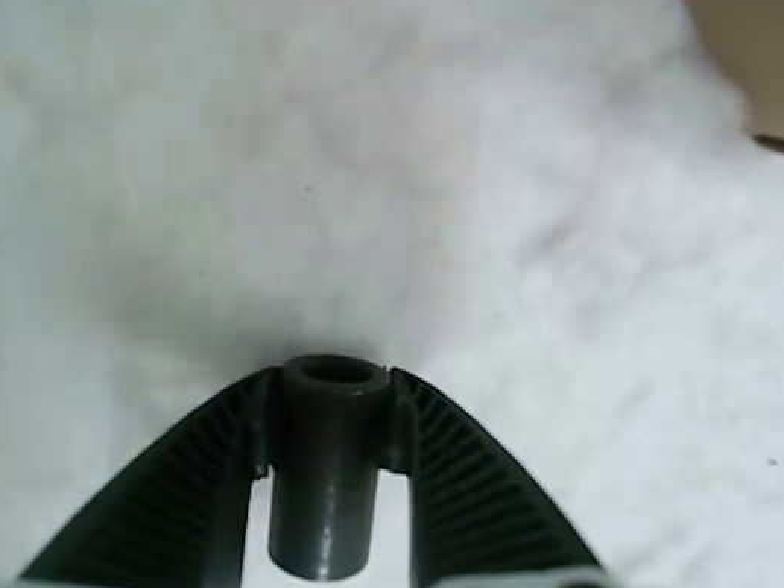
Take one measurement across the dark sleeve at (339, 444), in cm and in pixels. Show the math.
Real size ≈ 4.0 cm
Edge pixels: (339, 356), (339, 581)
Apparent size = 581 − 356 = 225 px
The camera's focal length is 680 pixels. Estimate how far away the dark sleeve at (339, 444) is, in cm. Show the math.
Depth = focal length × real size ÷ apparent size = 680 × 4.0 ÷ 225 = 12.1 cm
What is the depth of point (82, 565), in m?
0.084
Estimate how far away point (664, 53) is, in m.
0.119
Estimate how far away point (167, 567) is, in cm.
8.4
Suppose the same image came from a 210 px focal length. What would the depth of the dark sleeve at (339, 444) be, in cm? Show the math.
Depth = focal length × real size ÷ apparent size = 210 × 4.0 ÷ 225 = 3.7 cm
